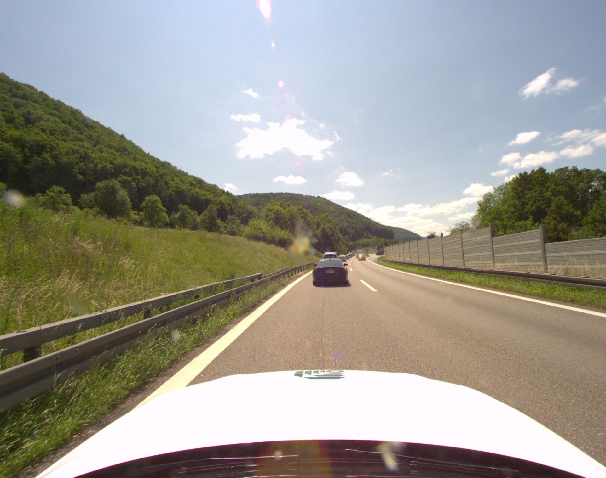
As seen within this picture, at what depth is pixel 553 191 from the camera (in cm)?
4687

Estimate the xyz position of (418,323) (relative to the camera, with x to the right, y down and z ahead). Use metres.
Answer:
(2.54, 1.85, 6.52)

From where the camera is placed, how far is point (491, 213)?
227ft

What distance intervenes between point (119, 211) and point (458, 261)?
8464 cm

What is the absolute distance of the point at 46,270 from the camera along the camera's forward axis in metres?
7.13

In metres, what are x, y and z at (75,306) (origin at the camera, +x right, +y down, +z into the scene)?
(-3.61, 1.08, 4.98)

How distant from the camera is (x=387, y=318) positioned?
7.25 metres

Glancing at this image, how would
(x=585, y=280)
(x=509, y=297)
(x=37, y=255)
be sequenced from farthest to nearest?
1. (x=509, y=297)
2. (x=585, y=280)
3. (x=37, y=255)

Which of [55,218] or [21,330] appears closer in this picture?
[21,330]

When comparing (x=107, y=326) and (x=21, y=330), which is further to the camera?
(x=107, y=326)

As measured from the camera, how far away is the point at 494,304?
875 centimetres

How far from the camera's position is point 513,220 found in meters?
52.4

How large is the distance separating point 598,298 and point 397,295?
561cm

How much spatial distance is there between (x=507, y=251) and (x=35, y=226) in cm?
2027

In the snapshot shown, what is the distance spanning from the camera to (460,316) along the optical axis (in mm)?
7275

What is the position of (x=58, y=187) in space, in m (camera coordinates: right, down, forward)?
(-56.54, -11.59, 73.88)

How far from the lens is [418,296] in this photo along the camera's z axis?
1100 cm

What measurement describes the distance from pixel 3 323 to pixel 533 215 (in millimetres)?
61049

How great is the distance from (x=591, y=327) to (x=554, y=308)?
2155 mm

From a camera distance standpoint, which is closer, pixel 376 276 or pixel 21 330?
pixel 21 330

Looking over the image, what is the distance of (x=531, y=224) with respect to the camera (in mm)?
45960

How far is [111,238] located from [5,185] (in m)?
73.9

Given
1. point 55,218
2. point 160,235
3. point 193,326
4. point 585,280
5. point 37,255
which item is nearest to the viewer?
point 193,326
